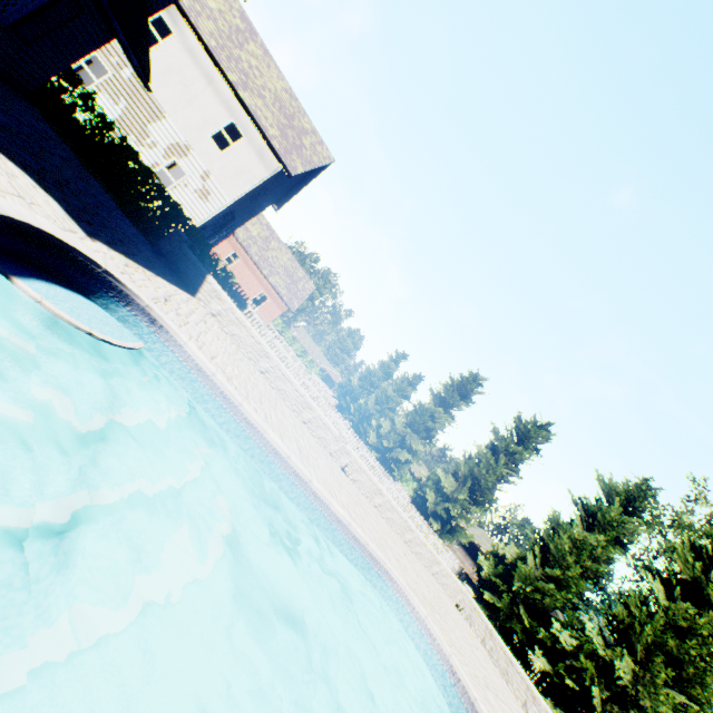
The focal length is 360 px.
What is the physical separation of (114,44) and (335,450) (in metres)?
20.8

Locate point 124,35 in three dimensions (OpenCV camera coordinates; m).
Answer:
(-5.36, -7.41, 8.22)

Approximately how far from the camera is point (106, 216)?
844cm

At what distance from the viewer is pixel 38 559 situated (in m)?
4.27

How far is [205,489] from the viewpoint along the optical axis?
7824 mm

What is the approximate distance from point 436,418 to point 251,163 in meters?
24.6

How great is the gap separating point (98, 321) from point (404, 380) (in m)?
36.5

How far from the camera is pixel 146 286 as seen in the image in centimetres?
734

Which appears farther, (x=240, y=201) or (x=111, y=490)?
(x=240, y=201)

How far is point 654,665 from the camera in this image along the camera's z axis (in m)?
13.3

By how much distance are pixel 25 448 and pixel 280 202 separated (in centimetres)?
2755

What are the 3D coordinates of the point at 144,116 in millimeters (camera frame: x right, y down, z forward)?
(-10167, -11501, 17078)

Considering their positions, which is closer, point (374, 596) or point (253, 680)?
point (253, 680)

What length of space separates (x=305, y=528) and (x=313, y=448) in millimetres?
3383

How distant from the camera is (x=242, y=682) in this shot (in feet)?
19.9

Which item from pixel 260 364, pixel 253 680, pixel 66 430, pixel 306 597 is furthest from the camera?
pixel 260 364

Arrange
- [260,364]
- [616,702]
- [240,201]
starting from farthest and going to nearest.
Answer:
[240,201] > [616,702] > [260,364]

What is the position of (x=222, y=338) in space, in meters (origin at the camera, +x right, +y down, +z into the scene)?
(-4.09, -0.56, 10.87)

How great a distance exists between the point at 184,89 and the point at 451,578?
88.3 ft

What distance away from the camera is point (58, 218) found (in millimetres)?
5551

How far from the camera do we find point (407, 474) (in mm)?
49406

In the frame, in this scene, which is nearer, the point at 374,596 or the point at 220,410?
the point at 220,410

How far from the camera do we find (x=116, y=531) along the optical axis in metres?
5.55
